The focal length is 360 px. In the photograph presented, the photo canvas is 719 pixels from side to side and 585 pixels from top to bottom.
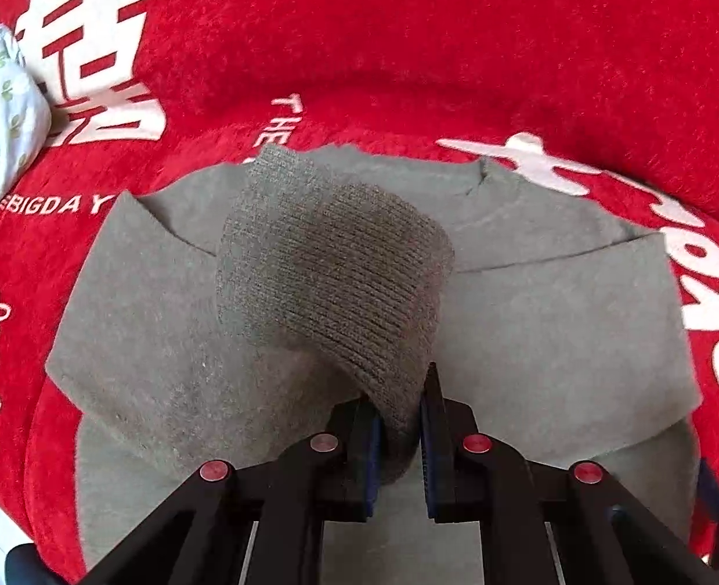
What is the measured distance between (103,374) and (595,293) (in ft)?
1.112

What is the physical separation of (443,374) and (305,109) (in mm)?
306

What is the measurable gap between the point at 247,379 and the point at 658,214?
0.418m

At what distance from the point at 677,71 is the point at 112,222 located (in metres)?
0.535

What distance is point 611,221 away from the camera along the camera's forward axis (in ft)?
0.822

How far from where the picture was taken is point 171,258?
238mm

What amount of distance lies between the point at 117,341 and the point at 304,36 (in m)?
0.280

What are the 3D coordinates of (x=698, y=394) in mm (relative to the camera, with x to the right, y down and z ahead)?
(224, 73, 152)

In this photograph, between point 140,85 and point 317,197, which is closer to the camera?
point 317,197

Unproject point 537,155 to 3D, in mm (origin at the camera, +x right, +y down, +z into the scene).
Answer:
(183, -143, 320)

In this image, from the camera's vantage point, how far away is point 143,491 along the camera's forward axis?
6.34 inches

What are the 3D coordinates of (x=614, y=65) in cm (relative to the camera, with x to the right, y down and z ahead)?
(20.9, -19.4, 20.0)

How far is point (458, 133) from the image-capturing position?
32.4 centimetres

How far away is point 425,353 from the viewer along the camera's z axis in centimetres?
9.9

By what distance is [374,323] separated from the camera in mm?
93

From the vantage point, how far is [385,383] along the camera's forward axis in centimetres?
9.2

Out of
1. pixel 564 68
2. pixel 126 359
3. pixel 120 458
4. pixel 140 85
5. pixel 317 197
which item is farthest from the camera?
pixel 140 85

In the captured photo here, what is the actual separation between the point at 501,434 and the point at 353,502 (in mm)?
136

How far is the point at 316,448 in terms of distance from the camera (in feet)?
0.254

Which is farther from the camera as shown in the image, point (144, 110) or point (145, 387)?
point (144, 110)

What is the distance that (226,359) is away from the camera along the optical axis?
19.4 centimetres

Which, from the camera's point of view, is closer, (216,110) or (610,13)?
(610,13)

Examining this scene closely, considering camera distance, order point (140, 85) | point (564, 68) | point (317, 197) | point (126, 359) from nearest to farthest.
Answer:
point (317, 197), point (126, 359), point (564, 68), point (140, 85)
